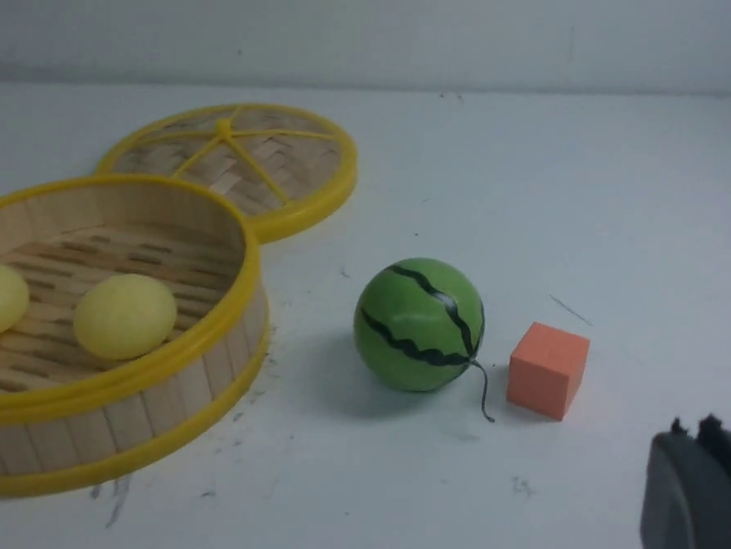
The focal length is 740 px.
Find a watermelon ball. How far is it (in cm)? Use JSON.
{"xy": [420, 308], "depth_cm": 40.0}
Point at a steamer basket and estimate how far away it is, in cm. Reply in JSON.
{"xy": [24, 418], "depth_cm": 36.1}
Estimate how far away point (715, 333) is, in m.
0.48
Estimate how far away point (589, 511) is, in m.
0.37
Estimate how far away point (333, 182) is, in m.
0.61
